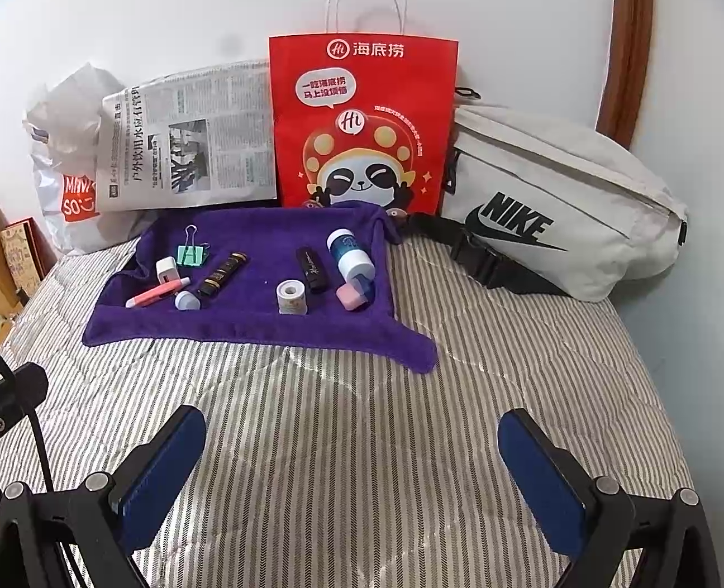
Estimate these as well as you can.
Operator: depth check: the spot at (352, 75) beyond the spot at (331, 502)? Answer yes or no.
Robot: yes
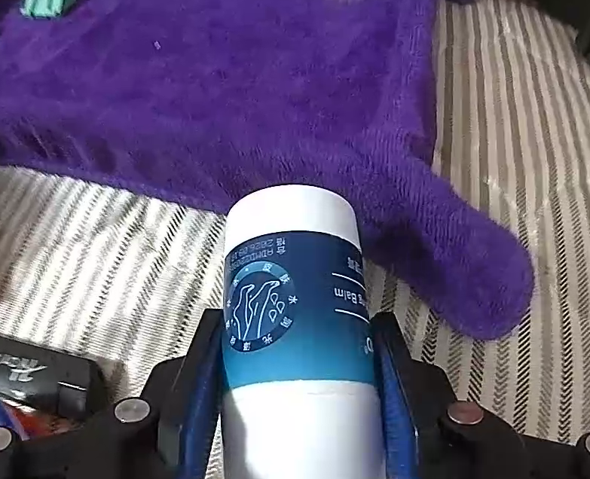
Operator: depth check: the spot at (550, 113) beyond the spot at (143, 153)? Answer yes or no.
Robot: yes
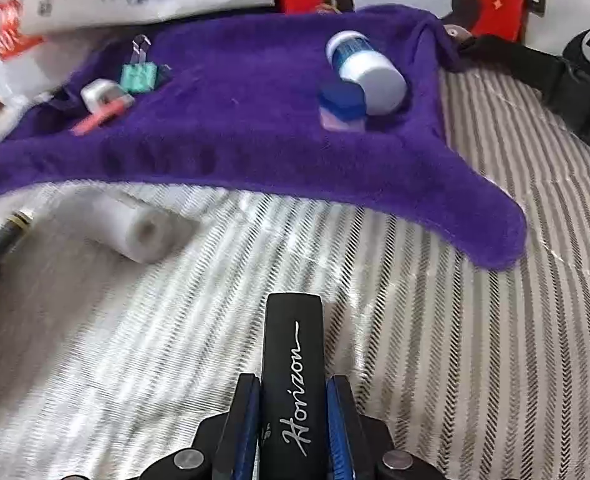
Operator: depth check: the spot at (270, 107) beyond the spot at (29, 387)? Answer yes or no.
Robot: yes
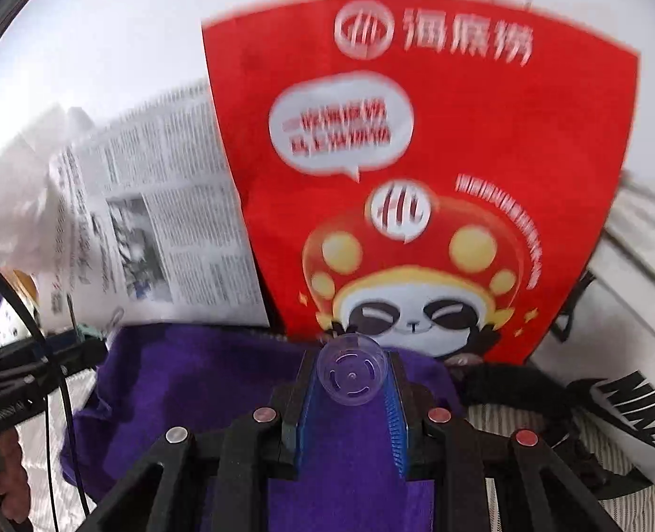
Operator: depth check: the spot at (456, 264) beyond the spot at (518, 126)? Answer yes or no.
Robot: yes
